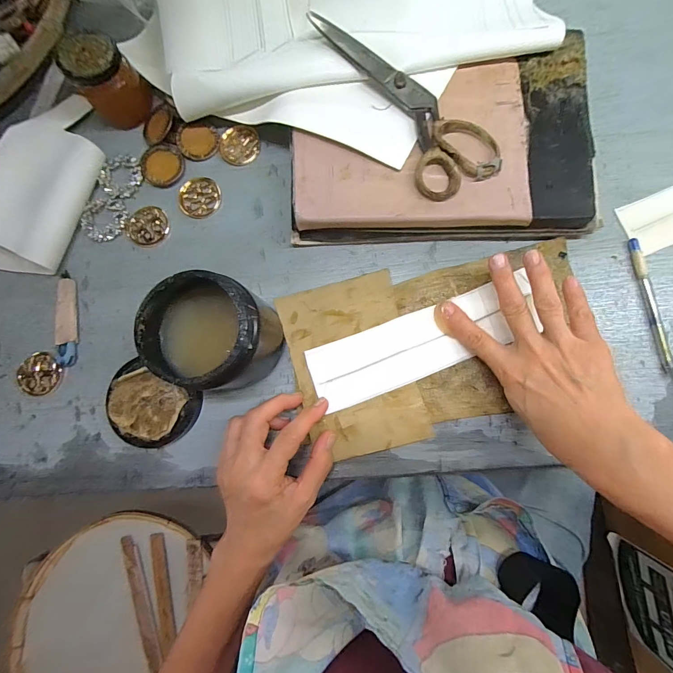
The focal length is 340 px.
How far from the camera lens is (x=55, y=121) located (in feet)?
1.292

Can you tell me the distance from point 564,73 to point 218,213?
0.378 m

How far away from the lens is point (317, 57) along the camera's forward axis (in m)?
0.335

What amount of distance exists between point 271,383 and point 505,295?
9.40 inches

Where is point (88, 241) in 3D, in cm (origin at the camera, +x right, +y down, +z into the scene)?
(-27.2, -10.5, 38.2)

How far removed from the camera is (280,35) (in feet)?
1.209

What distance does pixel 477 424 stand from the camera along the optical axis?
32.3cm

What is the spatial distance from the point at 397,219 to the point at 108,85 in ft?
1.087

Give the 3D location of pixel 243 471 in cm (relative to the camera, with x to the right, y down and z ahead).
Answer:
(-7.7, 11.4, 28.7)

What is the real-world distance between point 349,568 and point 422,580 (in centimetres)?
6.0

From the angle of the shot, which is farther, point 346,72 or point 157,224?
point 157,224

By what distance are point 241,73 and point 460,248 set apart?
0.949 ft

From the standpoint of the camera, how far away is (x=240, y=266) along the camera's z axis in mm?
363

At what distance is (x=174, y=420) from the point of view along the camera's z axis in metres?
0.325

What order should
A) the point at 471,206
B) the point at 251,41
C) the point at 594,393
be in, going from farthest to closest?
the point at 251,41
the point at 471,206
the point at 594,393

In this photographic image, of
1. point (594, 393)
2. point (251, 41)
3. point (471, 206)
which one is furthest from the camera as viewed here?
point (251, 41)

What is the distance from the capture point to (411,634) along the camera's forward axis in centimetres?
21.7

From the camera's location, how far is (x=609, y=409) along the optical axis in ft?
0.758

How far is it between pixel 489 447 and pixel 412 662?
0.602 ft

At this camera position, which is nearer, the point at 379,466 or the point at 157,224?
the point at 379,466

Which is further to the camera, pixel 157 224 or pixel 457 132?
pixel 157 224

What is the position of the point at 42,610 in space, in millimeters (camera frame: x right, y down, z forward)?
(-448, 420, 537)

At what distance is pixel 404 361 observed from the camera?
0.328 metres
